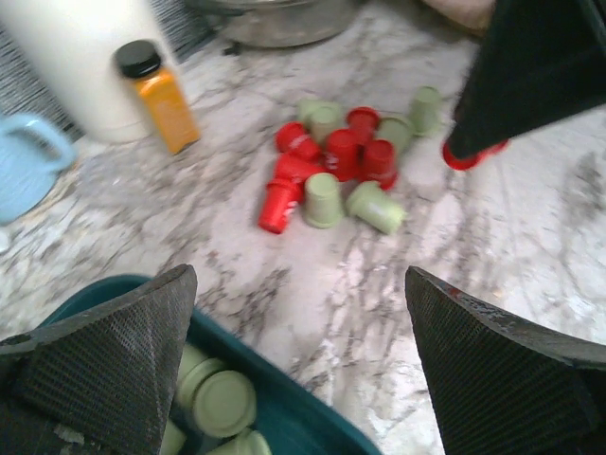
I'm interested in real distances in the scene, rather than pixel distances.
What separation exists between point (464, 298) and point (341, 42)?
47.3 centimetres

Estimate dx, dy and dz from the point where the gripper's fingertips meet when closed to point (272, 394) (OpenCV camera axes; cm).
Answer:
(-1.4, 9.1, 9.2)

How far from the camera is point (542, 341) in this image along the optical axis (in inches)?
2.91

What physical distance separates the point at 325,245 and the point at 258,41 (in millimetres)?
306

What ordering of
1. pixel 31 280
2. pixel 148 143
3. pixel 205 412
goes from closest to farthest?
pixel 205 412 < pixel 31 280 < pixel 148 143

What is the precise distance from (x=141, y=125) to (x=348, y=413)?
352mm

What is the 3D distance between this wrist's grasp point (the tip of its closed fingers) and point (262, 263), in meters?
0.17

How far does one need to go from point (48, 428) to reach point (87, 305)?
20.4 centimetres

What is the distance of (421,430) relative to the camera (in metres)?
0.24

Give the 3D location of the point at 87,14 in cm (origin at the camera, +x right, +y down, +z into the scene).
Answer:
(-18.6, -18.5, 31.7)

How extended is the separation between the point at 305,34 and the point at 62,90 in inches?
11.18

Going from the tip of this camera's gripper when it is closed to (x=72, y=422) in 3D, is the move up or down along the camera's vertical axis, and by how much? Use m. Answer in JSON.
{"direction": "down", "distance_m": 0.022}

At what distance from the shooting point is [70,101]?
378 mm

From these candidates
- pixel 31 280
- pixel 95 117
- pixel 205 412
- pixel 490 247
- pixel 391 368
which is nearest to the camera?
pixel 205 412

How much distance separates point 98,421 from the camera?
0.274 feet

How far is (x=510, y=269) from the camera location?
292 mm

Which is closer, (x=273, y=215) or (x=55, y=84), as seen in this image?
(x=273, y=215)

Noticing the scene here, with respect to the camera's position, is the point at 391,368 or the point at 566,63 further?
the point at 391,368

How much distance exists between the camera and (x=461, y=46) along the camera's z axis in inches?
18.14

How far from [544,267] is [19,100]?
582mm

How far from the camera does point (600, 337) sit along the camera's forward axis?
257 mm

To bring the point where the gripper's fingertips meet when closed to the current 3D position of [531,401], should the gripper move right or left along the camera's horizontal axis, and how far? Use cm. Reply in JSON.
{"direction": "right", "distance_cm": 4.7}

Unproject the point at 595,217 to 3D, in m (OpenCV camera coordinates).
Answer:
(0.247, -0.010, 0.310)

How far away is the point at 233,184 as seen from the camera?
14.66 inches

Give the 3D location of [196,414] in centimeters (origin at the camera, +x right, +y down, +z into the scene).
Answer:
(-6.3, 10.9, 21.6)

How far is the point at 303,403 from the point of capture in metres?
0.20
